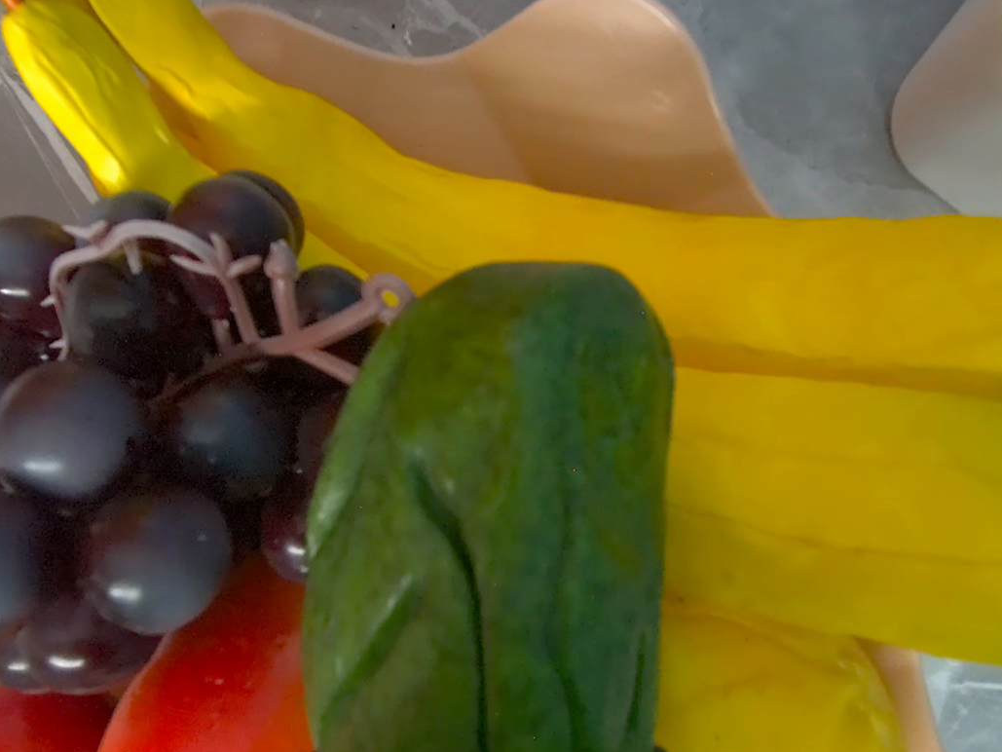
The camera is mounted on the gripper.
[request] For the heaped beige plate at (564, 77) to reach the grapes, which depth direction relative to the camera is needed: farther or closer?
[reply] Closer
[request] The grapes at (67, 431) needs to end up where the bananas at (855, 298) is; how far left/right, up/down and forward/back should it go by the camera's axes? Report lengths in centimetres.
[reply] Right by 11.2 cm, up by 1.9 cm, forward by 2.0 cm
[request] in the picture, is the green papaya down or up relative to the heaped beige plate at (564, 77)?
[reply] Down
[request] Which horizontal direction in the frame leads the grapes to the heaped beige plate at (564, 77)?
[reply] Right
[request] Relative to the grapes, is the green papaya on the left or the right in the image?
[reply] Right
